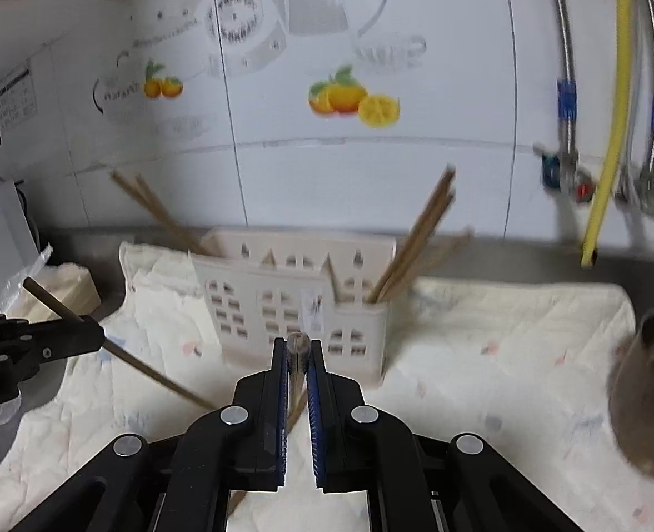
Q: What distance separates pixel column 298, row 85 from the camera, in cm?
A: 34.1
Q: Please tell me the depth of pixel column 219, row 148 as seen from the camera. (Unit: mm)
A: 397
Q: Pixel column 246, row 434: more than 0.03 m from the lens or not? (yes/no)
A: Yes
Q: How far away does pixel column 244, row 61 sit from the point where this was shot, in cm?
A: 33.4
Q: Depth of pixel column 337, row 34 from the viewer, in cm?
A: 30.3
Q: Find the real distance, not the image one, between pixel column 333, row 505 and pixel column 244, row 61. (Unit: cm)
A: 45.3
